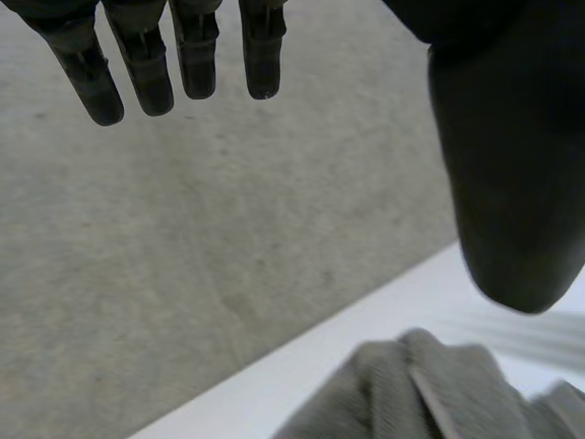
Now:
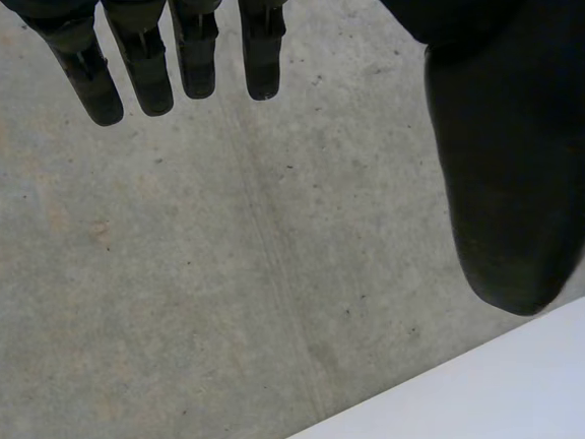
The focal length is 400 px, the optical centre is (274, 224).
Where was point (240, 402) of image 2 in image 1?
[156, 362]
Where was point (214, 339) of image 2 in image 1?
[123, 302]
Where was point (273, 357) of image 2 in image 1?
[188, 313]
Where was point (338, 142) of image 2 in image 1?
[240, 90]
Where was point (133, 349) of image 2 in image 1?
[31, 321]
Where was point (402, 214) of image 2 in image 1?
[310, 162]
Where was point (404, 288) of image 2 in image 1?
[316, 234]
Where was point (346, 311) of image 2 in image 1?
[259, 261]
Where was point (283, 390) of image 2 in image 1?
[201, 345]
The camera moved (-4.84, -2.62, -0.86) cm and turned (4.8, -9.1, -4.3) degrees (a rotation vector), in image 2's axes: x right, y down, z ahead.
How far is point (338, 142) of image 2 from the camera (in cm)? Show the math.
In image 1: (240, 90)
Lens distortion: small
Corrected for the turn = (240, 90) rotated by (-4.8, 9.1, 4.3) degrees = (312, 127)
Shift in x = 312 - 338 = -26 px
Pixels from centre = 312 - 274 = 38 px
Depth = (focal length × move right - pixels from centre × move ahead) / shift = (400 × (-4.84) - 38 × (-0.86)) / (-26) = (-1936 - (-32.68)) / (-26) = -1903.32 / (-26) = 73.2 cm
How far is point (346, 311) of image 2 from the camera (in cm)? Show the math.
In image 1: (259, 261)
Lens distortion: small
Corrected for the turn = (259, 261) rotated by (-4.8, 9.1, 4.3) degrees = (319, 297)
Shift in x = 319 - 346 = -27 px
Pixels from centre = 319 - 274 = 45 px
Depth = (focal length × move right - pixels from centre × move ahead) / shift = (400 × (-4.84) - 45 × (-0.86)) / (-27) = (-1936 - (-38.7)) / (-27) = -1897.3 / (-27) = 70.3 cm
